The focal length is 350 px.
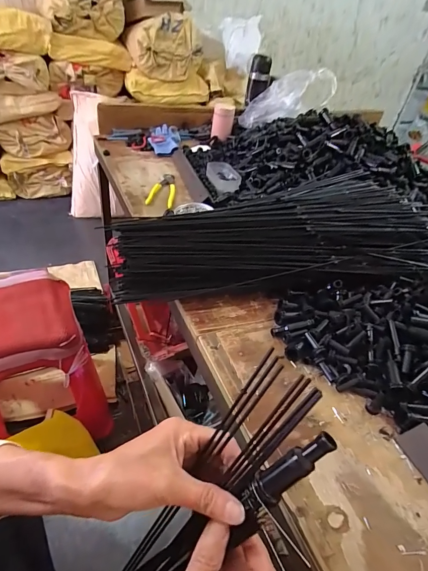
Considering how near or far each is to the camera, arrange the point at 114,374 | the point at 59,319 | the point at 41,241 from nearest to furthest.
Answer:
the point at 59,319 < the point at 114,374 < the point at 41,241

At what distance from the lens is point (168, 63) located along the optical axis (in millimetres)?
1880

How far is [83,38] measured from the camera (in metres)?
1.877

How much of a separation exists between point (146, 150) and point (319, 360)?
0.833m

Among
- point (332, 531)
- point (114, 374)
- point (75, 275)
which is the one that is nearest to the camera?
point (332, 531)

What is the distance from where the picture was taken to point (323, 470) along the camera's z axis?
37.9 cm

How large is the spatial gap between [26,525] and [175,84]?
208.8cm

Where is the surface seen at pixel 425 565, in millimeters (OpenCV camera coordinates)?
(201, 266, 317)

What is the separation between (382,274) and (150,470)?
1.608ft

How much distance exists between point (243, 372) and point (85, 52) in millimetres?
2094

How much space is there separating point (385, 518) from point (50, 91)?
2.273m

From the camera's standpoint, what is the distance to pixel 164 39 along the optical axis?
1.825 metres

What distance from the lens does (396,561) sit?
1.041ft

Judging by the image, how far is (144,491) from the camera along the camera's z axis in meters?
0.234

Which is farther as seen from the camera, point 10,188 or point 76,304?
point 10,188

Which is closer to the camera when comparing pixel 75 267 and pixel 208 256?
pixel 208 256

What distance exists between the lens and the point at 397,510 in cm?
35.4

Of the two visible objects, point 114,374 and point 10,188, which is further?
point 10,188

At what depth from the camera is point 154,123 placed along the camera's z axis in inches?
45.10

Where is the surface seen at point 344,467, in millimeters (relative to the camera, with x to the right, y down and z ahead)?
(148, 207, 384)

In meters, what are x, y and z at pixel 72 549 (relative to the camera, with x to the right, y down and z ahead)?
(-0.155, 0.289, 0.342)

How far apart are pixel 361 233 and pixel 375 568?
47.2 centimetres

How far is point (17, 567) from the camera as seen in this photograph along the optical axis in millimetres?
335
